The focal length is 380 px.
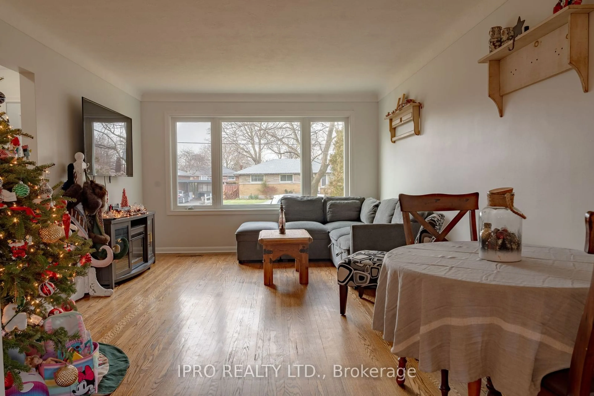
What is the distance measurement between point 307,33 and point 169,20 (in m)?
1.17

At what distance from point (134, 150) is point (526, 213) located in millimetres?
4805

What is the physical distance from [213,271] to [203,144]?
221cm

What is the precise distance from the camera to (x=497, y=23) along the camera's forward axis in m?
2.65

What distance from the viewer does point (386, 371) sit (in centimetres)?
209

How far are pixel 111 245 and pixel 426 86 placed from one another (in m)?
3.61

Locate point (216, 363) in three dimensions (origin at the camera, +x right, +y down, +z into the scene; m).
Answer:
(-0.47, 0.96, 2.18)

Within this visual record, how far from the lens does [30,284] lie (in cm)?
186

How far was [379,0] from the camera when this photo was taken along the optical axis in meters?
2.75

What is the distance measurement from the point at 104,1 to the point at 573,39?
2.97 meters

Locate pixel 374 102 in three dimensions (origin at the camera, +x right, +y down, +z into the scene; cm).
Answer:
(120, -147, 577)

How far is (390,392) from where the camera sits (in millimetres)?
1878

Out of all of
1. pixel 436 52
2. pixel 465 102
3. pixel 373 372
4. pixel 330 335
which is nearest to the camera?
pixel 373 372

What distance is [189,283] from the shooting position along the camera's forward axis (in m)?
3.90

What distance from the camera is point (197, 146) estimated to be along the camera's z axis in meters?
5.80

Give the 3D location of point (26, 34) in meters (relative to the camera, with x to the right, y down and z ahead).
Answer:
(-2.20, -1.33, 3.06)

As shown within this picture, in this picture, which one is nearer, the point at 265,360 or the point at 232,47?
the point at 265,360

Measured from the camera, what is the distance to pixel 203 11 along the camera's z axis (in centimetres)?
290

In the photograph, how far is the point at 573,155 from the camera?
6.53 ft

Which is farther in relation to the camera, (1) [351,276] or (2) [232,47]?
(2) [232,47]

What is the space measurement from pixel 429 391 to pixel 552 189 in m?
1.32

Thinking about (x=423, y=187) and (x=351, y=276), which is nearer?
(x=351, y=276)

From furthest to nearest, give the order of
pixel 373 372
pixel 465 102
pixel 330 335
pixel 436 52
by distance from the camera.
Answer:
pixel 436 52 > pixel 465 102 > pixel 330 335 > pixel 373 372
